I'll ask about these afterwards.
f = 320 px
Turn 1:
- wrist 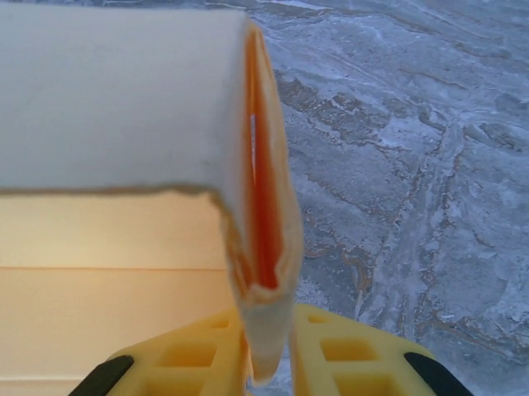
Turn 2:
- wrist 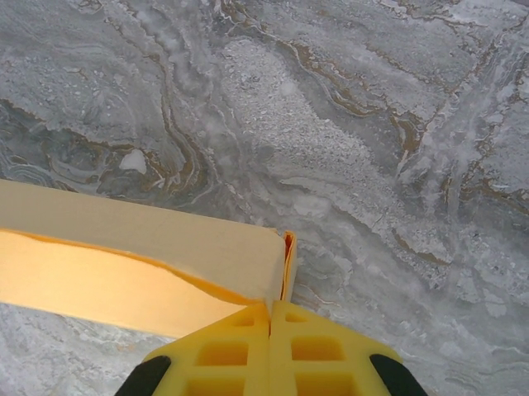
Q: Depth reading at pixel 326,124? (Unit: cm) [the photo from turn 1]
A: 26.1 centimetres
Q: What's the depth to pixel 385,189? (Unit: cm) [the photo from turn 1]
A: 24.9 centimetres
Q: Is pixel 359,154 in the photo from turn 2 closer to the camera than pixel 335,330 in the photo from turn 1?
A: no
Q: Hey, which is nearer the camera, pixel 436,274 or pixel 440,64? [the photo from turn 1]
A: pixel 436,274
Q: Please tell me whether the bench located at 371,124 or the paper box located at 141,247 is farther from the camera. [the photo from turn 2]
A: the bench
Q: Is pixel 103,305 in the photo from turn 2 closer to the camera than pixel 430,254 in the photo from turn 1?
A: yes
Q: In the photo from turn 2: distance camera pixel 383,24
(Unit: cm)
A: 25.1 centimetres
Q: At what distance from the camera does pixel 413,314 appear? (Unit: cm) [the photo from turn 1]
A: 22.2 centimetres
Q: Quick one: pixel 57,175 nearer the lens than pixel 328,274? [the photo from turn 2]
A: no
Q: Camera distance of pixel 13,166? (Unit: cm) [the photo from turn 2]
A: 24.6 centimetres
